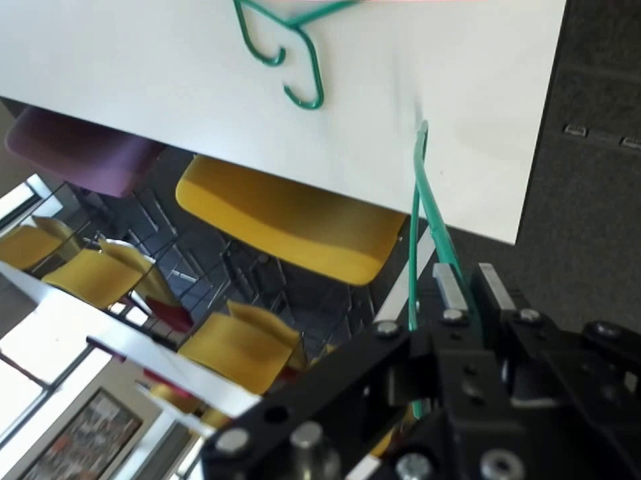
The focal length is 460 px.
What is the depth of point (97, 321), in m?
2.568
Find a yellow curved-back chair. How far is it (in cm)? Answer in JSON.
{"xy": [288, 213], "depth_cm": 92.7}
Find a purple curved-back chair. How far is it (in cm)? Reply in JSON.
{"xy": [85, 150], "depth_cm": 112.1}
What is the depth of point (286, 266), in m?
2.667
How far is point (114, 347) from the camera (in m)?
2.903
